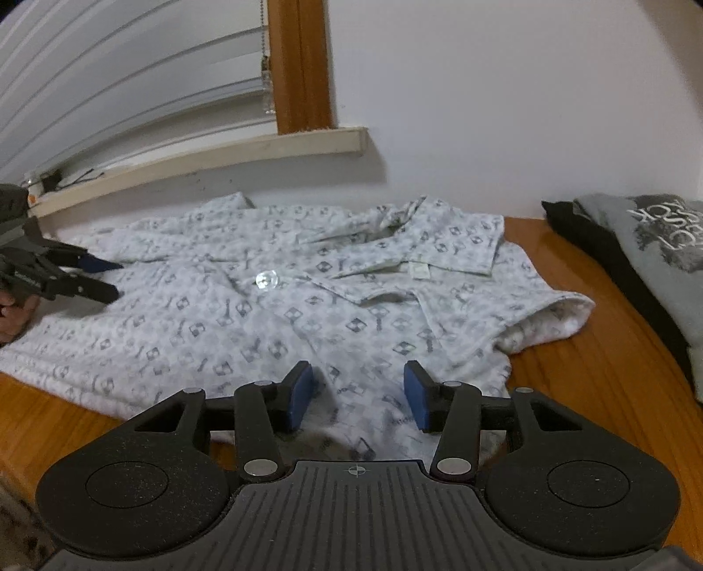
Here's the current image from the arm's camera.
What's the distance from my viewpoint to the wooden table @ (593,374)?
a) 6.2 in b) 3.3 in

a

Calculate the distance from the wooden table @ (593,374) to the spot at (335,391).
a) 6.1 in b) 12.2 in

a

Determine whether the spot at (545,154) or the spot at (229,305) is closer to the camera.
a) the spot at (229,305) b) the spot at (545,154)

a

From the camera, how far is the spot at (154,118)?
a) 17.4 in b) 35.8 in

a

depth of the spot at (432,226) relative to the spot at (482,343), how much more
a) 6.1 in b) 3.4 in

a

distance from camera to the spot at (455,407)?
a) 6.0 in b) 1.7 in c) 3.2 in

c

